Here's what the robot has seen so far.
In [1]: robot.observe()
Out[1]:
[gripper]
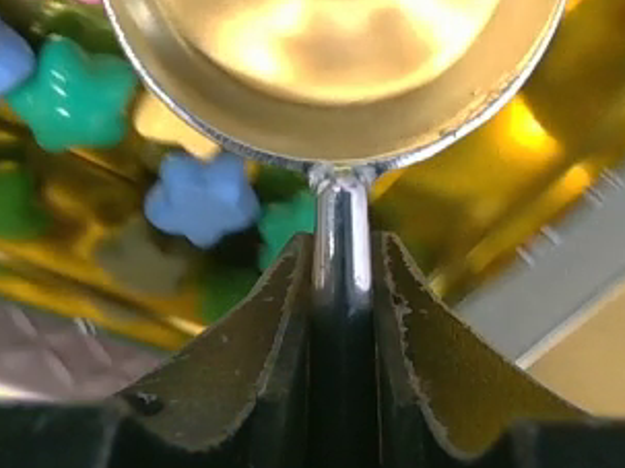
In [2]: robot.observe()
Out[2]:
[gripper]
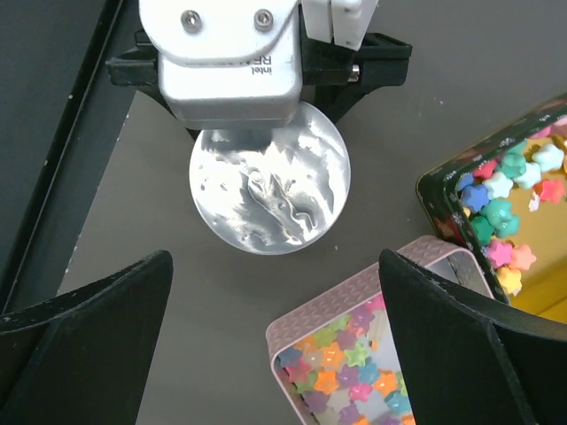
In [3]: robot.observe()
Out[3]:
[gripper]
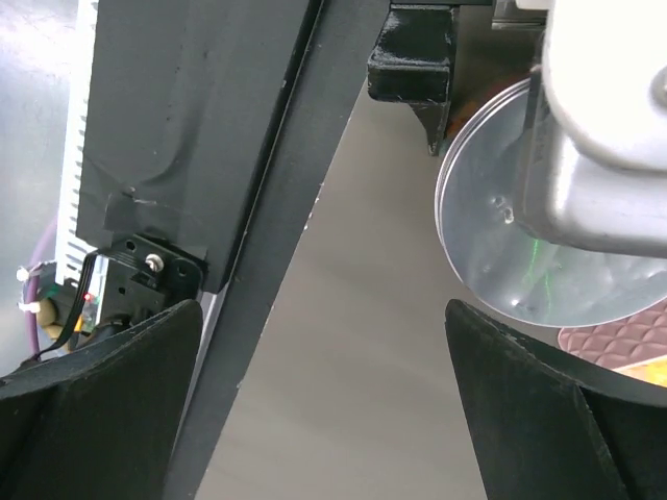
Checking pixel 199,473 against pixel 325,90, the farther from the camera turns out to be pixel 199,473.
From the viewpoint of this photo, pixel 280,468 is 13.8 inches away.
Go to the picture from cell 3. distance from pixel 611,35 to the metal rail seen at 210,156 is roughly 9.2 inches
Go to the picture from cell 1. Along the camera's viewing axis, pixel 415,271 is 4.8 inches out.
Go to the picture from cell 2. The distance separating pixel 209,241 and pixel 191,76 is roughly 7.7 inches.
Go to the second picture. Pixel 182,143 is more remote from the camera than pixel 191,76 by 6.8 inches.
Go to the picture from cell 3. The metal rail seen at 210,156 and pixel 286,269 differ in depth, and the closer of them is the metal rail seen at 210,156.
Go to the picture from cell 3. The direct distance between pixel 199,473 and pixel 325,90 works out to 14.6 inches.
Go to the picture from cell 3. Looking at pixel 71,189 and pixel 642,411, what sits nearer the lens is pixel 642,411.
